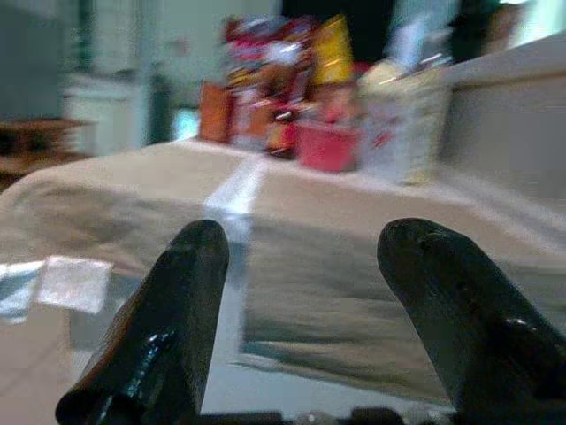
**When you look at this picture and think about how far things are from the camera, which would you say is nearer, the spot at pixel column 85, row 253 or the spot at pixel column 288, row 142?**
The spot at pixel column 85, row 253.

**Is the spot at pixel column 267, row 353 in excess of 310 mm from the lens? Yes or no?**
Yes.

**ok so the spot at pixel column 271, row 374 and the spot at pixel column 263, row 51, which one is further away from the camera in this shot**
The spot at pixel column 263, row 51.

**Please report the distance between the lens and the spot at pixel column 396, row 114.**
635 mm.

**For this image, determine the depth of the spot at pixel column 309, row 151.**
646 mm.

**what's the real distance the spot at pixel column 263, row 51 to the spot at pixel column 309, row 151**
236 mm.

